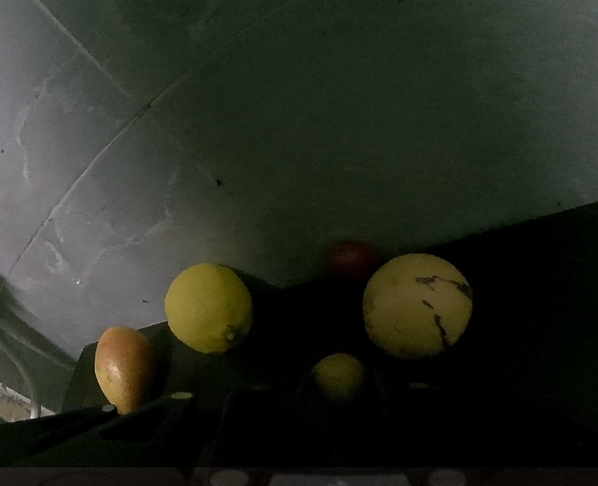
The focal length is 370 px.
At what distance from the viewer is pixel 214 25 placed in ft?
0.421

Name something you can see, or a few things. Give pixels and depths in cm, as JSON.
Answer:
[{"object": "lemon", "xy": [208, 307], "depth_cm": 21.8}]

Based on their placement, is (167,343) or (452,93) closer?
(452,93)

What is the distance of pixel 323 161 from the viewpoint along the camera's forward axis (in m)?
0.170

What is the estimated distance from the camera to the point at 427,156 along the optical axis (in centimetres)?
15.6

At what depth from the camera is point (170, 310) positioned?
0.231 metres

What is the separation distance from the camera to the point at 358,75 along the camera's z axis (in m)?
0.135

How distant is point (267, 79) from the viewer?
5.66 inches

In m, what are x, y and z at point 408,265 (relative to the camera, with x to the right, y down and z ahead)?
(0.049, 0.010, 0.159)

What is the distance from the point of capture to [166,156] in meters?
0.184

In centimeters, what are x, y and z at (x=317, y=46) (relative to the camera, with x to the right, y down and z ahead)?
(0.5, -7.6, 12.9)

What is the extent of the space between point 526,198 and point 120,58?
8.13 inches

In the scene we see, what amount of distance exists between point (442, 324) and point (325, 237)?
0.278 feet

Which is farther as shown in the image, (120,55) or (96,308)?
(96,308)

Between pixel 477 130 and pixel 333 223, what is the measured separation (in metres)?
0.090

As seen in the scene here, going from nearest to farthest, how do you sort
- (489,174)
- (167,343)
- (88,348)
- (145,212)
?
1. (489,174)
2. (145,212)
3. (167,343)
4. (88,348)

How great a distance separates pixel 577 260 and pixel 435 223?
0.254ft

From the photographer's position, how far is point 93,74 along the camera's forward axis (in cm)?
15.0
